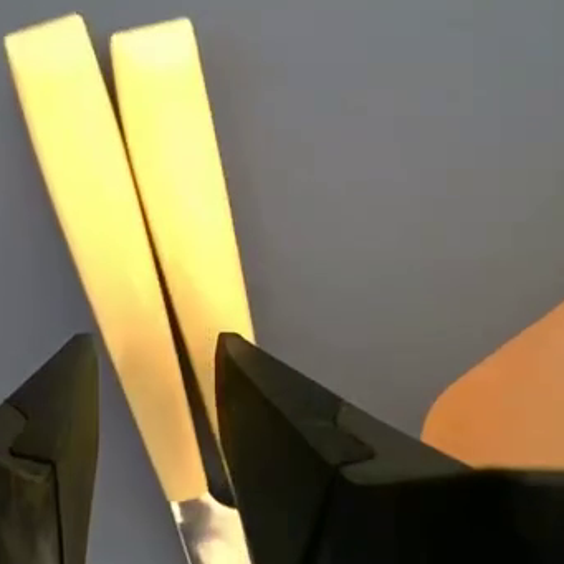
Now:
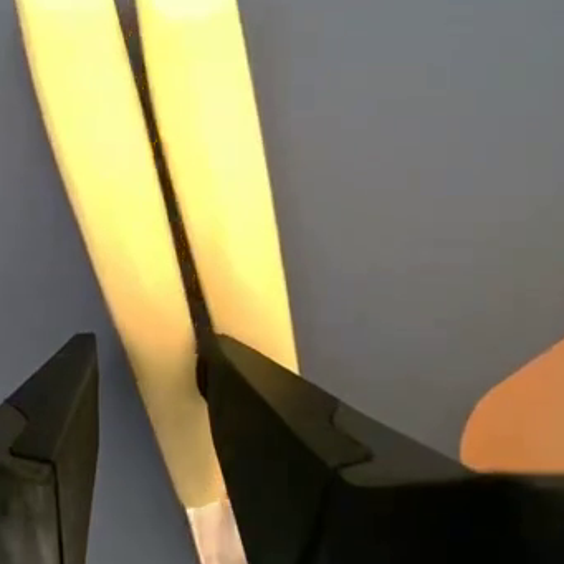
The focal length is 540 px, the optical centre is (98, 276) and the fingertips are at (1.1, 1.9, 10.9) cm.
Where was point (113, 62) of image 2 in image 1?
[97, 110]
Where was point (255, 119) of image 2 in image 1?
[216, 155]
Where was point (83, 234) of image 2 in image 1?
[75, 254]
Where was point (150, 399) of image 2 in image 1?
[134, 399]
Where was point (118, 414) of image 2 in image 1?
[110, 413]
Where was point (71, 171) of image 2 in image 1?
[65, 201]
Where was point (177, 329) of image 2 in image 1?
[159, 331]
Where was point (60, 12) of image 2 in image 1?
[47, 69]
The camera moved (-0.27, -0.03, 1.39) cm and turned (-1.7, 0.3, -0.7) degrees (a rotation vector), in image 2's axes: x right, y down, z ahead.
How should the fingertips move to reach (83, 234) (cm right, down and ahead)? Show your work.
In image 1: (75, 254)
Lens distortion: small
With the camera's turn undone = (75, 254) rotated by (1.7, -0.3, 0.7) degrees = (72, 238)
Shift in x = 72 − 83 = -11 px
Pixels from centre = 72 − 98 = -26 px
Depth = (focal length × move right − pixels from centre × move ahead) / shift = (540 × (-0.27) − (-26) × 1.39) / (-11) = (-145.8 − (-36.14)) / (-11) = -109.66 / (-11) = 10.0 cm
Right of the camera = (x − centre x) × depth / focal length = (83 − 98) × 10.0 / 540 = -0.3 cm
Down from the camera = (y − centre y) × depth / focal length = (234 − 276) × 10.0 / 540 = -0.8 cm
From the fingertips = (right, down, depth) − fingertips = (-0.3, -0.8, 10.0) − (1.1, 1.9, 10.9) = (-1.4, -2.7, -0.9) cm
If I closed now, would that point be between the fingertips? no
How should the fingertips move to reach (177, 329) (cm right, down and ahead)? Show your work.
In image 1: (159, 331)
Lens distortion: small
With the camera's turn undone = (159, 331) rotated by (1.7, -0.3, 0.7) degrees = (155, 316)
Shift in x = 155 − 177 = -22 px
Pixels from centre = 155 − 98 = 57 px
Depth = (focal length × move right − pixels from centre × move ahead) / shift = (540 × (-0.27) − 57 × 1.39) / (-22) = (-145.8 − 79.23) / (-22) = -225.03 / (-22) = 10.2 cm
Right of the camera = (x − centre x) × depth / focal length = (177 − 98) × 10.2 / 540 = 1.5 cm
Down from the camera = (y − centre y) × depth / focal length = (329 − 276) × 10.2 / 540 = 1.0 cm
From the fingertips = (right, down, depth) − fingertips = (1.5, 1.0, 10.2) − (1.1, 1.9, 10.9) = (0.4, -0.9, -0.7) cm
If I closed now, would that point be between the fingertips? maybe
